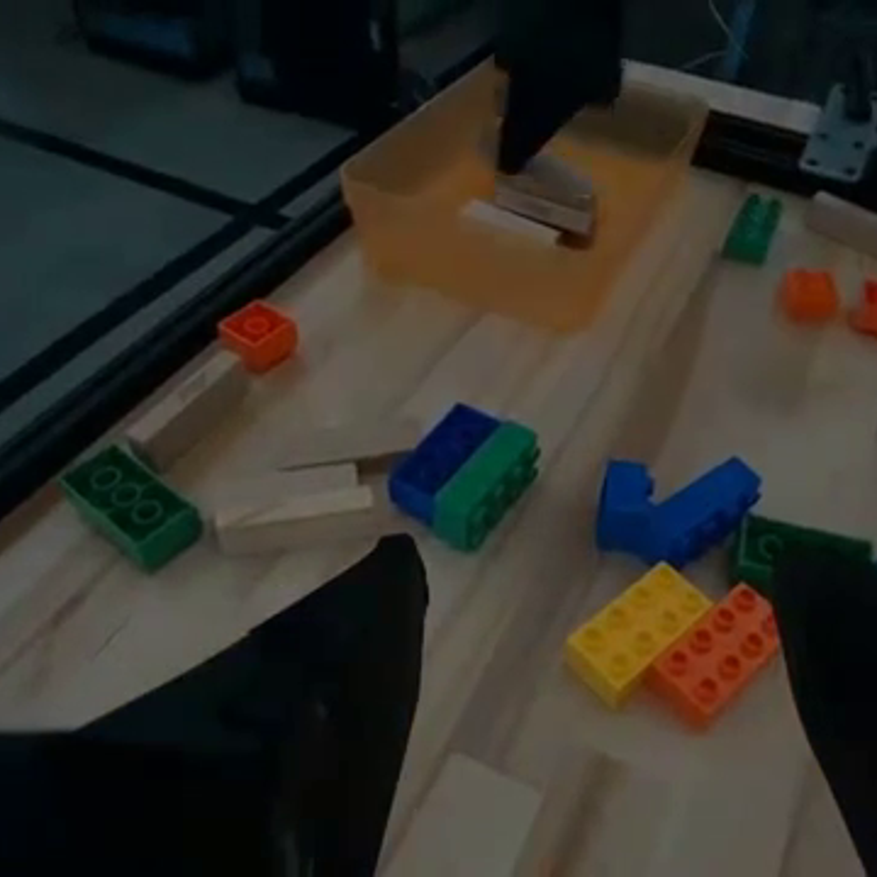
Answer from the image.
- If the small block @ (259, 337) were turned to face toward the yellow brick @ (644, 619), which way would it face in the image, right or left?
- right
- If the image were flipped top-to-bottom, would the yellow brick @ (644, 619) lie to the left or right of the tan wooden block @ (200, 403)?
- right
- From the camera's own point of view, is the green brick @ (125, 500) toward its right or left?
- left
